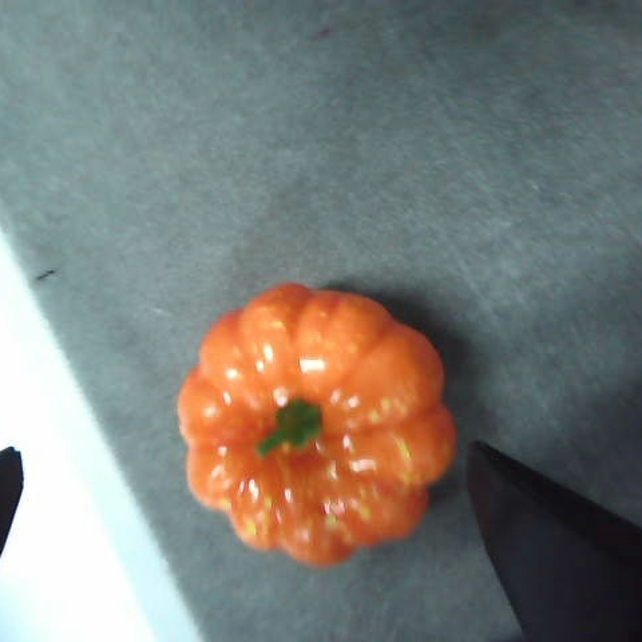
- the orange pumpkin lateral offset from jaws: right: 0.8 inches
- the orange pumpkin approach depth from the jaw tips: 1.5 inches
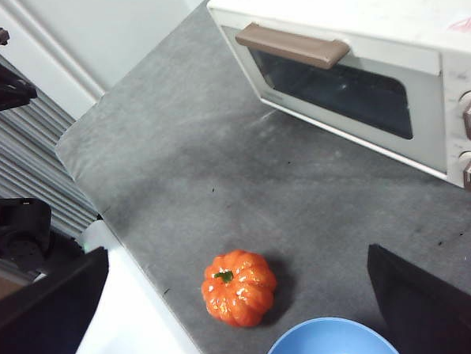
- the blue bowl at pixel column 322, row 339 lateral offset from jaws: right: 3.1 inches
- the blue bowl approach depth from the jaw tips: 6.1 inches
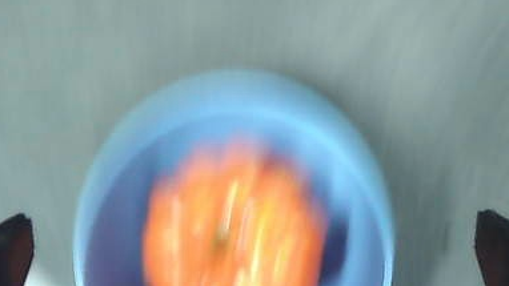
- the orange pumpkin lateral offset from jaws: left: 0.3 inches
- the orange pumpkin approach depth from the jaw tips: 4.4 inches
